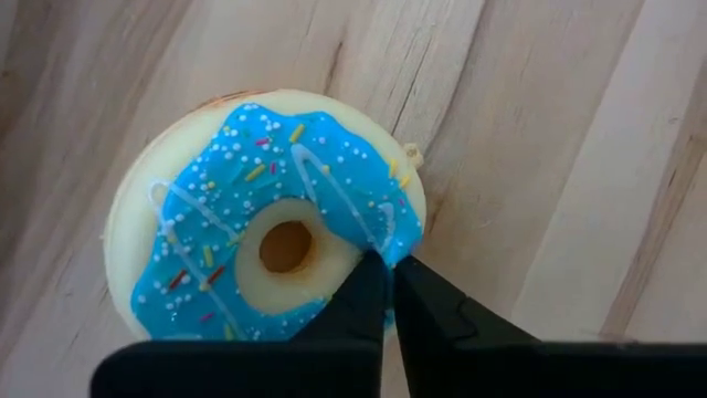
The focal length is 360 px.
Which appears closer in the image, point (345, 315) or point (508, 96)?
point (345, 315)

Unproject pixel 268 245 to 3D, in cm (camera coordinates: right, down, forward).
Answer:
(-2.2, 1.1, 9.1)

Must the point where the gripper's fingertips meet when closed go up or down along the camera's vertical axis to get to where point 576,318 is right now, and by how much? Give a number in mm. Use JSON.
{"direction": "down", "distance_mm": 27}

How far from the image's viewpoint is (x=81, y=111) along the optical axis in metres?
0.094

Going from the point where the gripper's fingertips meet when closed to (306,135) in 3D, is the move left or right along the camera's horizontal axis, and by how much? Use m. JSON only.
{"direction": "left", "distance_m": 0.021}

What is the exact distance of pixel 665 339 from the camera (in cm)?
15.2

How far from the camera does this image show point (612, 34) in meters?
0.121

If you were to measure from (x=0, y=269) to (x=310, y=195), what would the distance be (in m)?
0.091

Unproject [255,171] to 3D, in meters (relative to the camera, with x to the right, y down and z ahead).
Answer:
(-0.022, -0.007, 0.078)

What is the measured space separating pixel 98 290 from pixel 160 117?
54 millimetres

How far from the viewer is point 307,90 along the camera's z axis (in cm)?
10.5

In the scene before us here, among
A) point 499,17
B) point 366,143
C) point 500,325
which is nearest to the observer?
point 500,325

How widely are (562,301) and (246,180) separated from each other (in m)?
0.128

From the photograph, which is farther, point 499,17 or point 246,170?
point 499,17

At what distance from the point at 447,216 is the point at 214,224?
0.249 feet

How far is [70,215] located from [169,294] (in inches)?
1.84

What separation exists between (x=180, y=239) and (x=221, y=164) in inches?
0.73

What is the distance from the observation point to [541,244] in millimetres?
131

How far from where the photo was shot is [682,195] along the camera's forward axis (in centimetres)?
14.0

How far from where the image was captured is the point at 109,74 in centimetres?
9.4

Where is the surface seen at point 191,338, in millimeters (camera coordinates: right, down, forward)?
(-37, 31, 81)

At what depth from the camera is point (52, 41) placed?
0.090 meters

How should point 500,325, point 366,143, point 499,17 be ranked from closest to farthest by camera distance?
point 500,325 < point 366,143 < point 499,17

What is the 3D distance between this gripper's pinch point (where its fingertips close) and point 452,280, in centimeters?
3.1

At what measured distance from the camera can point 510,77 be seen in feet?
0.384

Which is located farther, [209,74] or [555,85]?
[555,85]

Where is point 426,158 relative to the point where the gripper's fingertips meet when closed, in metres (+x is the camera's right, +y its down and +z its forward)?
(0.013, -0.033, 0.007)
